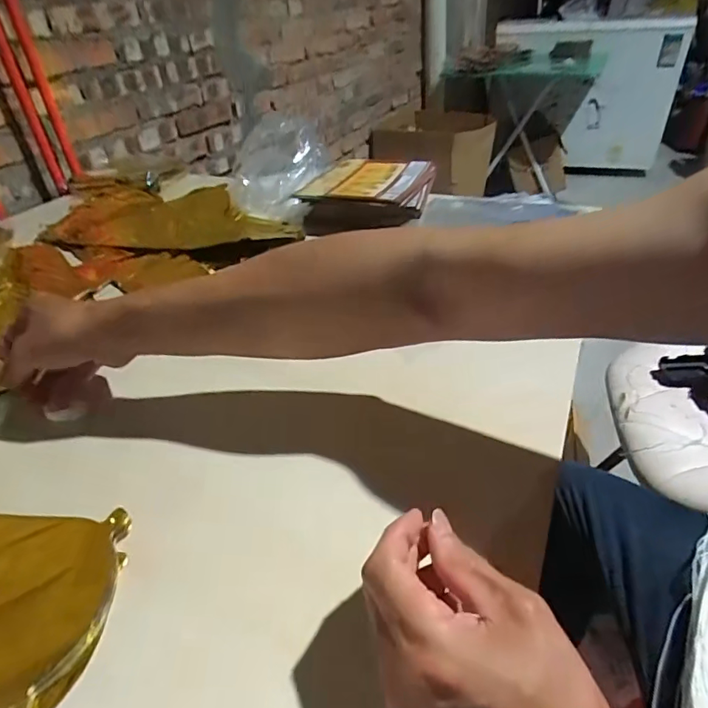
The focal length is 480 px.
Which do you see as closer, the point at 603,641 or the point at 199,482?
the point at 199,482

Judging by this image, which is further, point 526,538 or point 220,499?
point 220,499

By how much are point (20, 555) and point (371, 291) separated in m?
0.293

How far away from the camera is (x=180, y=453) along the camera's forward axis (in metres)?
0.392

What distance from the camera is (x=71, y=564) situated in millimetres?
314

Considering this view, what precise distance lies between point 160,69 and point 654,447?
1.438m

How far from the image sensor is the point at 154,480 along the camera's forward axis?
371 millimetres

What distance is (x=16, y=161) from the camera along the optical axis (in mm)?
972

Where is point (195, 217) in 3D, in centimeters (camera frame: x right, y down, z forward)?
(-28.6, -24.7, 87.2)

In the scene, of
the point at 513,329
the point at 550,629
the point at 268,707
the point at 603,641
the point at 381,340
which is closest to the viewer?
the point at 550,629

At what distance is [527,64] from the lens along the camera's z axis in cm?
226.3

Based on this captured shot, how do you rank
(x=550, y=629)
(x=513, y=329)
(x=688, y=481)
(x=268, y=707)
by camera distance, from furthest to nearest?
1. (x=688, y=481)
2. (x=513, y=329)
3. (x=268, y=707)
4. (x=550, y=629)

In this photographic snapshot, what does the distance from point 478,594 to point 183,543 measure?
203 mm

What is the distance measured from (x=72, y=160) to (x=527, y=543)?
1.180 m

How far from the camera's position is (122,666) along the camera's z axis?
0.262m

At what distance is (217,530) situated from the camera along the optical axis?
13.22 inches

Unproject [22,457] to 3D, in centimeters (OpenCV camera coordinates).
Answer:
(-27.5, 8.6, 40.2)

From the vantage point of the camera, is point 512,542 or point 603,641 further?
point 603,641

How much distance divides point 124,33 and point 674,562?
1.501m

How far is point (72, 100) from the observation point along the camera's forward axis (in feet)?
3.423

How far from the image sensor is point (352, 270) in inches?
12.51

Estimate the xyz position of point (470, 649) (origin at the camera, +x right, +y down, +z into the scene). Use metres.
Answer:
(0.047, 0.120, 0.195)

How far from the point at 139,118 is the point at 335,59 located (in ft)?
3.172
